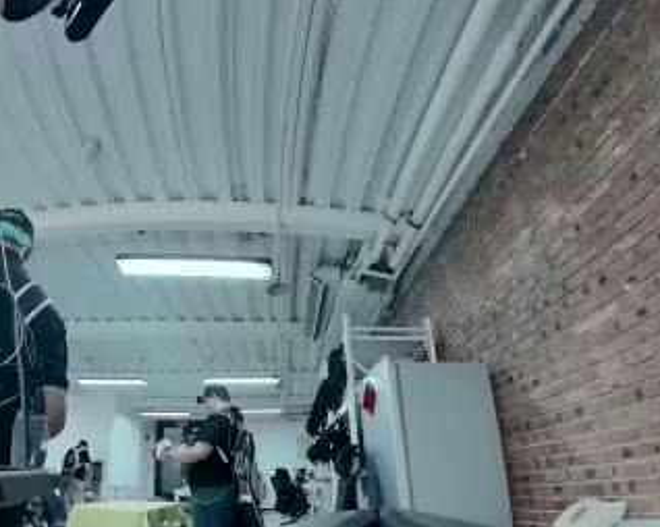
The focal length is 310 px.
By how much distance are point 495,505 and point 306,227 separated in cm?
207.0

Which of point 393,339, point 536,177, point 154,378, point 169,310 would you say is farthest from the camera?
point 154,378

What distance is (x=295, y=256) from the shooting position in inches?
114.10

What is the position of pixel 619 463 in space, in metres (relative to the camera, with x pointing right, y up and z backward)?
(0.918, -0.571, -0.589)

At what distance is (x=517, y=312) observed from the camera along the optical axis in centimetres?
126.6

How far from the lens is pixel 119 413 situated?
448.7 centimetres

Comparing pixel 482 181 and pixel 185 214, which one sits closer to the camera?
pixel 482 181

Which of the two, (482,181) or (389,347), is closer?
(482,181)

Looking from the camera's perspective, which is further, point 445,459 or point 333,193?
point 333,193

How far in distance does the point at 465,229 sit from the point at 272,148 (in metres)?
1.301

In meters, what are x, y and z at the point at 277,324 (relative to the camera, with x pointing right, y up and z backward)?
(-0.646, -0.715, -3.724)

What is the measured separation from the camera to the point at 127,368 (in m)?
4.168

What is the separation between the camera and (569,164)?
1.076 meters

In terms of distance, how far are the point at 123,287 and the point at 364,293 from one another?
2.480m

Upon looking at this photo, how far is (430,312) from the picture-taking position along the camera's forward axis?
2.154m

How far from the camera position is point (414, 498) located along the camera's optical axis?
0.916m

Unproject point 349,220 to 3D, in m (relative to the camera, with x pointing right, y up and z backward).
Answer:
(0.143, 0.318, -2.390)

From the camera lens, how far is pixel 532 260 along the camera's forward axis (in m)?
1.232

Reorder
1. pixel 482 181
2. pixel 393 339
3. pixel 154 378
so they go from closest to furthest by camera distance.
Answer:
pixel 482 181, pixel 393 339, pixel 154 378

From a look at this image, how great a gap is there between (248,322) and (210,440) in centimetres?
188.6

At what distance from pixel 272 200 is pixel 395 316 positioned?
4.903 feet

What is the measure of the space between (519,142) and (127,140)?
224.5 centimetres

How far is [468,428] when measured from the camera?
112.1cm
